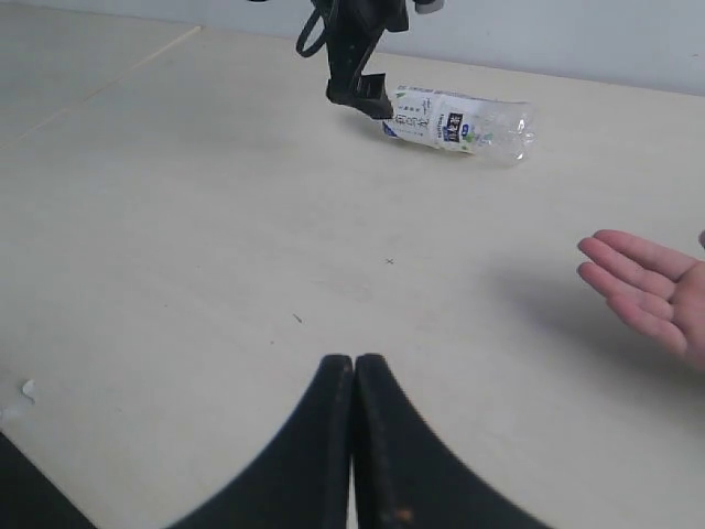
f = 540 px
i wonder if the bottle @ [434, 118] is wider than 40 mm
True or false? True
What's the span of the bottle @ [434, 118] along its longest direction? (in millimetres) 154 mm
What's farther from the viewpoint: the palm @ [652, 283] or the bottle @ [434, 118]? The bottle
